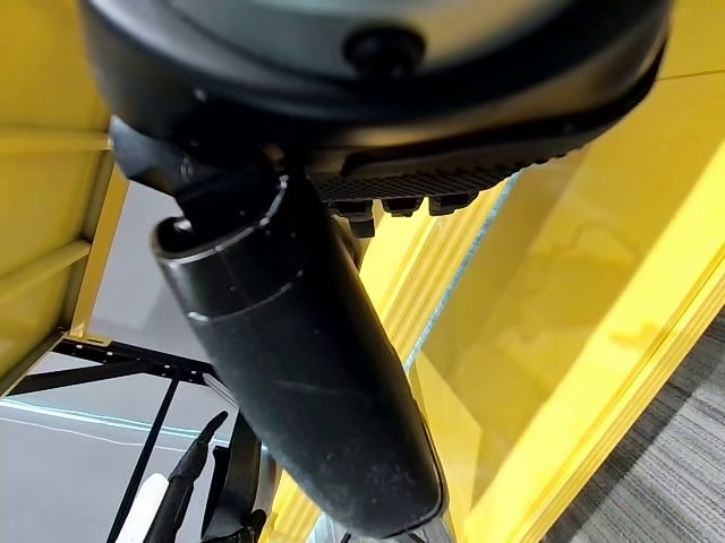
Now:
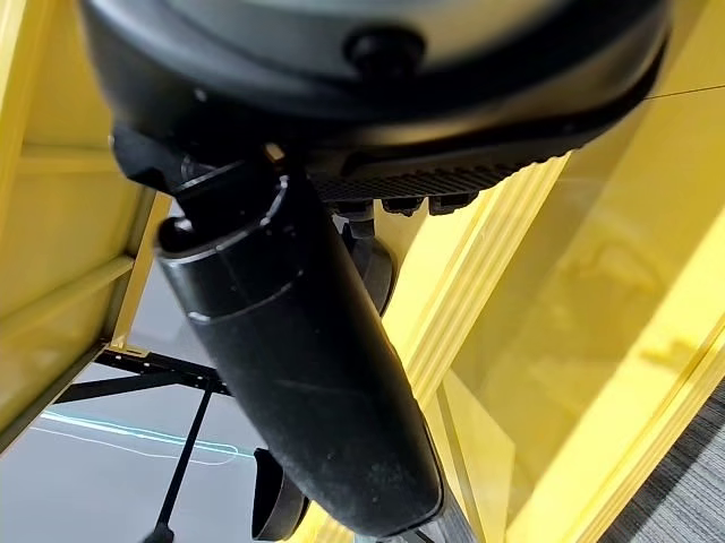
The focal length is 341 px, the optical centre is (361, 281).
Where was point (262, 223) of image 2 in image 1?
on the gripper
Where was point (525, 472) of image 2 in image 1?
[490, 455]
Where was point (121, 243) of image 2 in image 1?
[76, 227]
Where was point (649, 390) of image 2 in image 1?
[610, 375]
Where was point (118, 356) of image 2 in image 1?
[78, 346]
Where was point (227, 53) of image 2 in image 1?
on the gripper
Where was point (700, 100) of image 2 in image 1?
[671, 84]
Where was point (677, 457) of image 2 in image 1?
[635, 439]
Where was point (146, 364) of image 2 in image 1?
[109, 353]
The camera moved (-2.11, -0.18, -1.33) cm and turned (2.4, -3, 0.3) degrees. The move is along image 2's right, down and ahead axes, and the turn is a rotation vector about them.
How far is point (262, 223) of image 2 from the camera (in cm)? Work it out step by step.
Same point in image 1: it moves with the camera, so can't triangulate
Depth ≈ 5.8 cm
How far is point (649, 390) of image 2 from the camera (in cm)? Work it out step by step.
Same point in image 1: (610, 375)
Lens distortion: small
With the camera's turn undone = (610, 375) rotated by (-2.4, 3, -0.3) degrees = (643, 393)
Disparity in x = 643 − 649 = -6 px, too small to triangulate
Depth ≈ 43.5 cm
